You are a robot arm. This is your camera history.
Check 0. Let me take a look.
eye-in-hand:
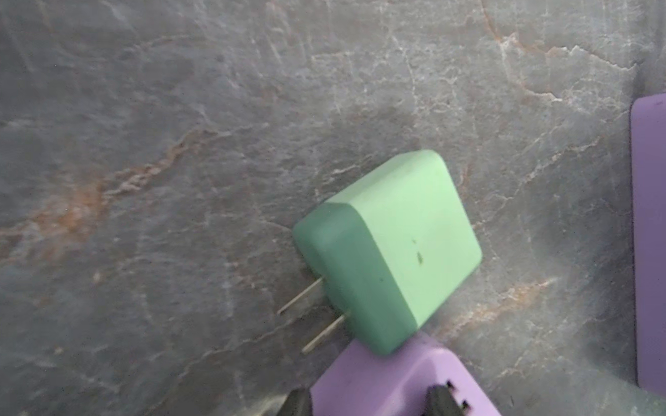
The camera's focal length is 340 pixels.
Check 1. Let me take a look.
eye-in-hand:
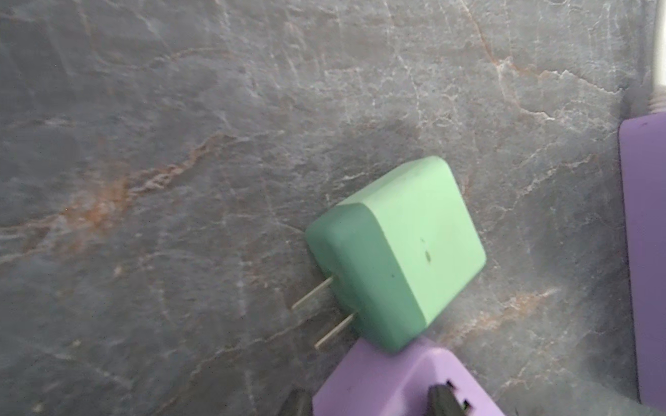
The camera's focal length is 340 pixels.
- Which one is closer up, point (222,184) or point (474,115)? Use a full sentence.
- In the comparison between point (222,184) and point (474,115), the closer to the camera is point (222,184).
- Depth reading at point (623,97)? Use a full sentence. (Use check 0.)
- Point (623,97) is at a depth of 6.5 inches.
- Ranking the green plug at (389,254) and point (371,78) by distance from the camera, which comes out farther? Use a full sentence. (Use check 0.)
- Between the green plug at (389,254) and point (371,78), the greater distance from the camera belongs to point (371,78).
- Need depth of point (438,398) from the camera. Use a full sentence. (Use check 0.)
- Point (438,398) lies at roughly 3.3 inches from the camera.
